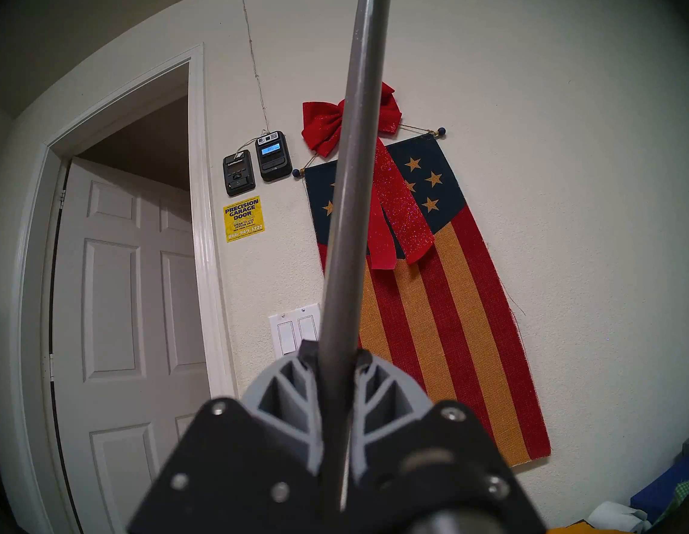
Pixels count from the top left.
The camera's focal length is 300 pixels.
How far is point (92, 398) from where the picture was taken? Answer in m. 0.177 m
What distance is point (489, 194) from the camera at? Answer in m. 0.180 m
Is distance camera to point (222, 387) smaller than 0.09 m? no
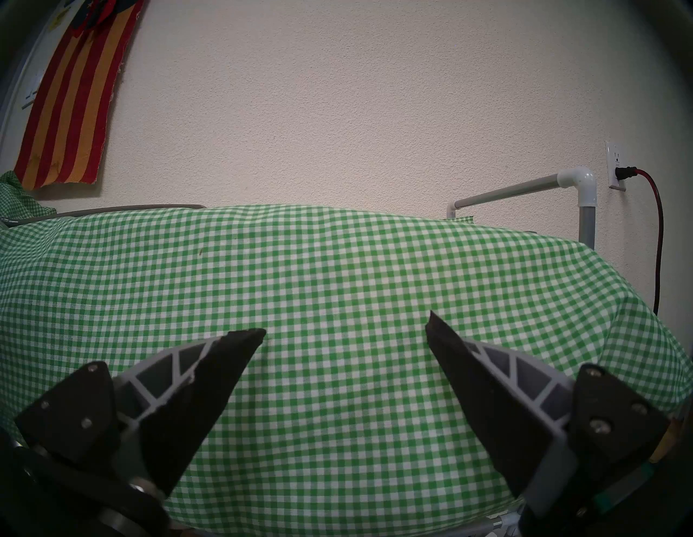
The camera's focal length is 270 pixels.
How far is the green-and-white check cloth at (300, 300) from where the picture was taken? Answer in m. 0.132 m
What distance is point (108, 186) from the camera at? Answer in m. 0.461 m
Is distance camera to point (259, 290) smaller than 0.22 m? yes
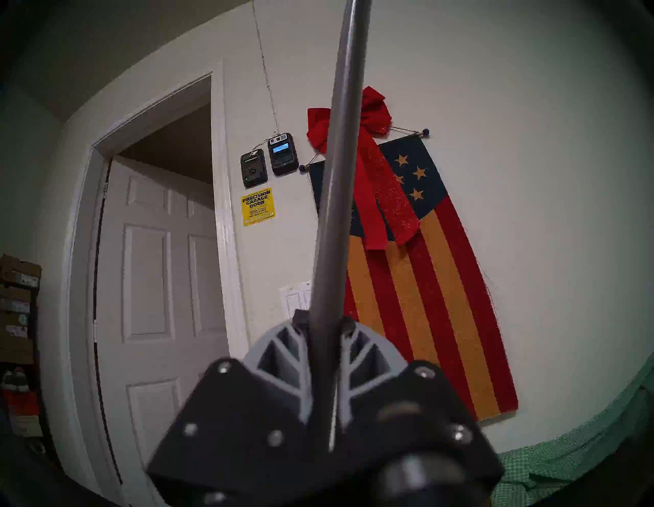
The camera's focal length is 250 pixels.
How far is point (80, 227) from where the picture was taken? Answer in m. 0.192 m
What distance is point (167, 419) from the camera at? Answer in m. 0.188 m
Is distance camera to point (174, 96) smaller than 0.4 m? yes
